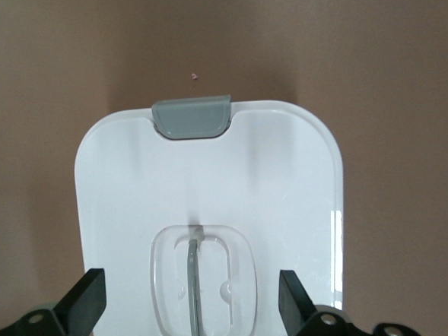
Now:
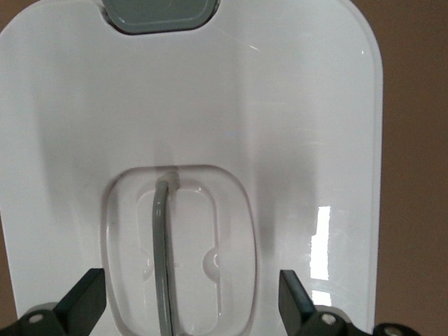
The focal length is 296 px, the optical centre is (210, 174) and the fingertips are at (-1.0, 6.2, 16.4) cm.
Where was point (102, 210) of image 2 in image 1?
[151, 253]
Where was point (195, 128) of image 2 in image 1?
[215, 200]
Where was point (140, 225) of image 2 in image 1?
[177, 263]
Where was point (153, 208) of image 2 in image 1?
[187, 251]
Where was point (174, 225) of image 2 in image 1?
[200, 264]
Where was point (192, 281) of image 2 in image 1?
[212, 302]
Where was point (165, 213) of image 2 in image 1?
[195, 255]
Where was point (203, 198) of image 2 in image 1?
[220, 247]
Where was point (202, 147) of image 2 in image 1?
[220, 213]
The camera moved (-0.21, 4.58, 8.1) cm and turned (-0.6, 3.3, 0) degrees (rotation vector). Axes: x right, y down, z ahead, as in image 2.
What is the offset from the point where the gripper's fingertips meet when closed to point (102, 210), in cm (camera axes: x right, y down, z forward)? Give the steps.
In image 1: (151, 253)
Lens distortion: small
With the camera's turn undone = (151, 253) rotated by (0.6, -3.3, 0) degrees = (133, 251)
Disparity in y = 251 - 210 = 41 px
Pixels from centre = 251 - 174 = 77 px
Depth = (focal length × move down - pixels from centre × move ahead) / disparity = (296 × 4.58 - 77 × 8.1) / 41 = (1355.68 - 623.7) / 41 = 731.98 / 41 = 17.9 cm
Right of the camera = (x - centre x) × depth / focal length = (102 - 210) × 17.9 / 296 = -6.5 cm
Down from the camera = (y - centre y) × depth / focal length = (210 - 174) × 17.9 / 296 = 2.2 cm
Offset = (right, down, depth) - fingertips = (-6.5, 2.2, 17.9) - (-1.0, 6.2, 16.4) = (-5.5, -4.0, 1.5) cm
Between the fingers? no
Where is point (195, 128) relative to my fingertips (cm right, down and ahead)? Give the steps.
In image 1: (215, 200)
Lens distortion: small
With the camera's turn undone = (215, 200) rotated by (0.6, -3.3, 0) degrees = (198, 197)
Disparity in y = 197 - 128 = 69 px
Pixels from centre = 197 - 174 = 23 px
Depth = (focal length × move down - pixels from centre × move ahead) / disparity = (296 × 4.58 - 23 × 8.1) / 69 = (1355.68 - 186.3) / 69 = 1169.38 / 69 = 16.9 cm
Right of the camera = (x - centre x) × depth / focal length = (195 - 210) × 16.9 / 296 = -0.9 cm
Down from the camera = (y - centre y) × depth / focal length = (128 - 174) × 16.9 / 296 = -2.6 cm
Offset = (right, down, depth) - fingertips = (-0.9, -2.6, 16.9) - (-1.0, 6.2, 16.4) = (0.1, -8.8, 0.5) cm
Between the fingers? no
